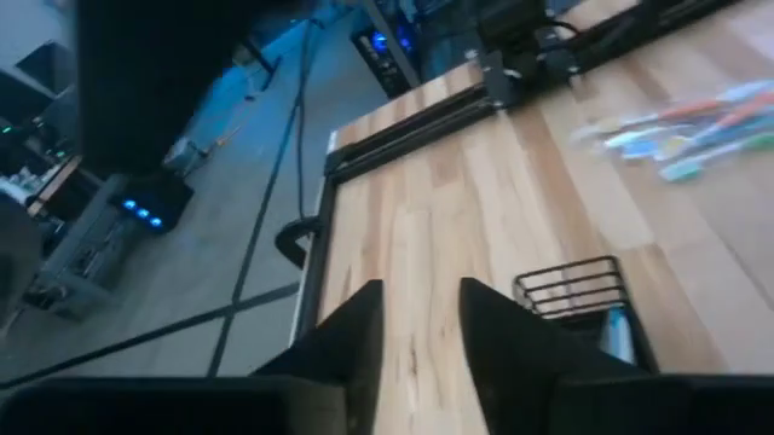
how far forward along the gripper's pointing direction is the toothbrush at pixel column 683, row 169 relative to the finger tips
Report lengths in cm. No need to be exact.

Approximately 28cm

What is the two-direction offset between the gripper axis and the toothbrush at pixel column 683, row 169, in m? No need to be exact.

Right by 0.28m, down by 0.03m

